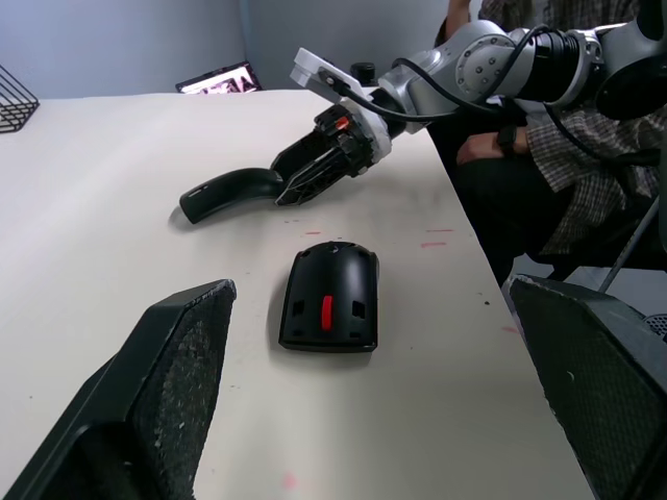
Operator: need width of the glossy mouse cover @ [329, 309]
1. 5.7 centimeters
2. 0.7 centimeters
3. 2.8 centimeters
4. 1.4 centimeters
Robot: 1.
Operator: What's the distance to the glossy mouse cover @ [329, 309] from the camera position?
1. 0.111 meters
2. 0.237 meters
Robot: 2.
